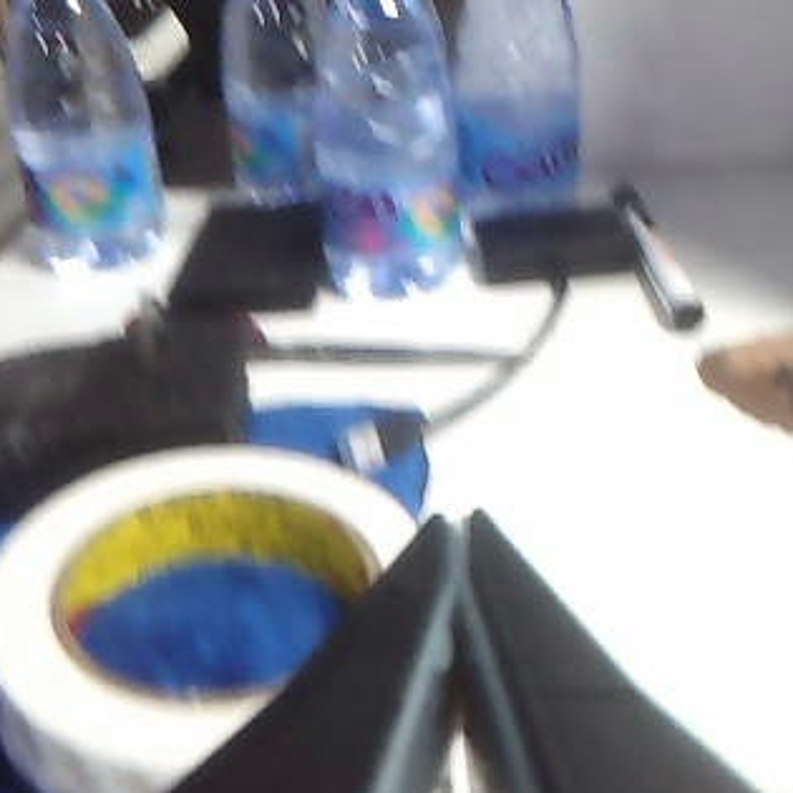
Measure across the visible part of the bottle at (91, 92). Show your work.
Physical span ≈ 6.3 cm
Opposite edges: (11, 108), (139, 84)
Span in the image = √((139 − 11)² + (108 − 84)²) = 130 px
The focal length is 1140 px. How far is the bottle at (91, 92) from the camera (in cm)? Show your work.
Distance from the camera = focal length × physical span ÷ span in the image = 1140 × 6.3 ÷ 130 = 55.2 cm
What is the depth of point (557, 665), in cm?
7.3
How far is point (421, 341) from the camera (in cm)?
50.3
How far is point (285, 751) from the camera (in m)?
0.06
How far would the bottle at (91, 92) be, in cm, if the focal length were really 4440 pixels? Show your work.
Distance from the camera = focal length × physical span ÷ span in the image = 4440 × 6.3 ÷ 130 = 215.2 cm
